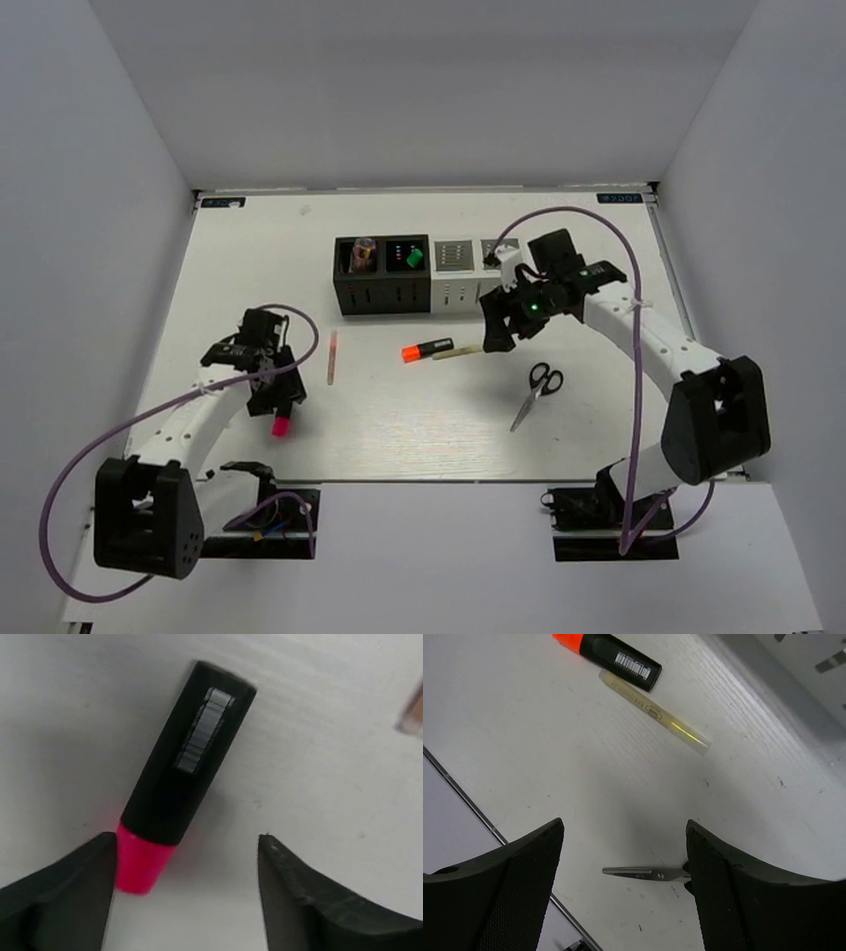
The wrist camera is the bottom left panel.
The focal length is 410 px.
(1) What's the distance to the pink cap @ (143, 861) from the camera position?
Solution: Around 173 millimeters.
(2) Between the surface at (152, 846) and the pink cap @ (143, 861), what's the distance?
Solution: roughly 9 millimeters
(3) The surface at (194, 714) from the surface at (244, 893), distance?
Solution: Close to 105 millimeters.
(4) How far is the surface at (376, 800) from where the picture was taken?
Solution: I'd say 184 millimeters.
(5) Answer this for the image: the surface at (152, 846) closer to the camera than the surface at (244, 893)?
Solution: yes
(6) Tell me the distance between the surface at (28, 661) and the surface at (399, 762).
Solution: approx 152 millimeters
